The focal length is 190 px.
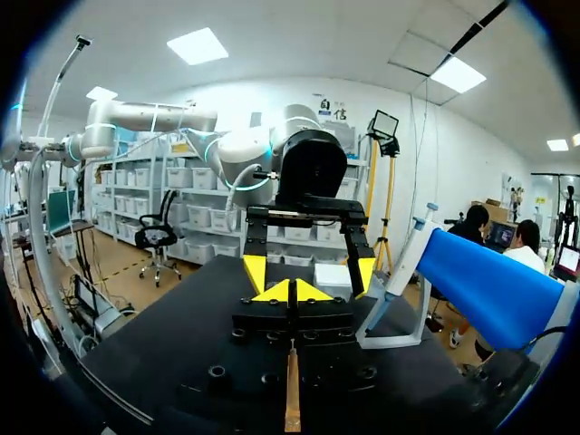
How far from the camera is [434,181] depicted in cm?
216.2

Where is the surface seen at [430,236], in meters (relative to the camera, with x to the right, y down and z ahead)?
(0.200, 0.037, 0.225)

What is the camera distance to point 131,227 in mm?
2085

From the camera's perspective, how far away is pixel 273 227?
75.21 inches

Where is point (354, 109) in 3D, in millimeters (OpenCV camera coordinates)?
(799, -1339, 2157)

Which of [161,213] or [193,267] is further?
[193,267]

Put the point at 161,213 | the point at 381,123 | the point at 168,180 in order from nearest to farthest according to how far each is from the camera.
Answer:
the point at 381,123 → the point at 161,213 → the point at 168,180

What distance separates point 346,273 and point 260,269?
45.1 centimetres

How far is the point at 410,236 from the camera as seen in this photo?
0.236 metres

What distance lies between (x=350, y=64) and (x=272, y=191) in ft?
7.518

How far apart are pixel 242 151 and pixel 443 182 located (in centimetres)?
294.5

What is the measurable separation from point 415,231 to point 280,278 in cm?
48.3

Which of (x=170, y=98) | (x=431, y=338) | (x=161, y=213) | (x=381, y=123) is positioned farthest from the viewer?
(x=170, y=98)

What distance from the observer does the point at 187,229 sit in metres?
2.336

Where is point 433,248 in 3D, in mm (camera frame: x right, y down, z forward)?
(193, 51, 209)

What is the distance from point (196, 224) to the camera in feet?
6.463

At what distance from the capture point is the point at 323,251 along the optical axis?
7.025ft

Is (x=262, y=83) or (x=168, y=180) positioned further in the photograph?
(x=262, y=83)

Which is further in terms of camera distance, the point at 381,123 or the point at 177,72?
the point at 177,72

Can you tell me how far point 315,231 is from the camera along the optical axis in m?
1.970

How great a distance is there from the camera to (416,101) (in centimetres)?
204.5

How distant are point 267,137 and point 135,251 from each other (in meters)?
2.940

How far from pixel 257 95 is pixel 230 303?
258.5 centimetres
